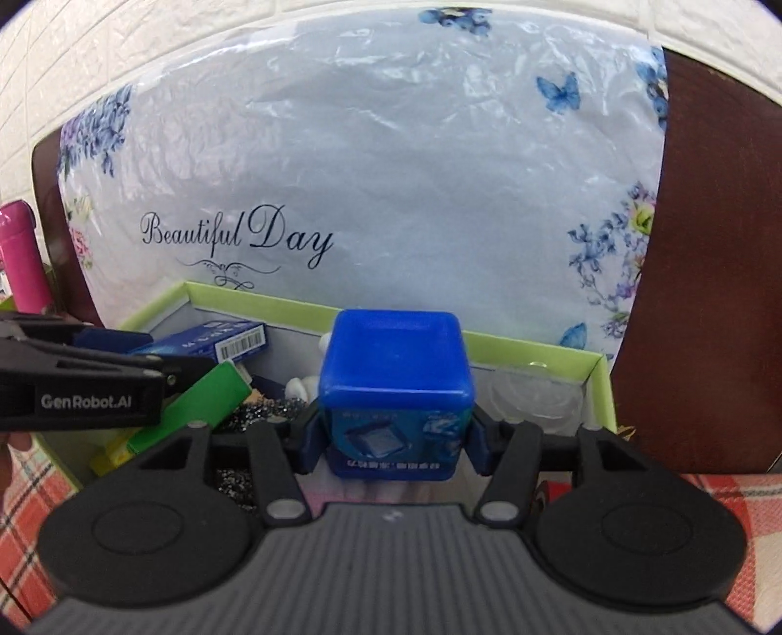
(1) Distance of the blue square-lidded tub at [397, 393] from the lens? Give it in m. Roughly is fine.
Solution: 0.10 m
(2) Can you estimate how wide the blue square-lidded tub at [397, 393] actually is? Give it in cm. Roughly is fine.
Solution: 5 cm
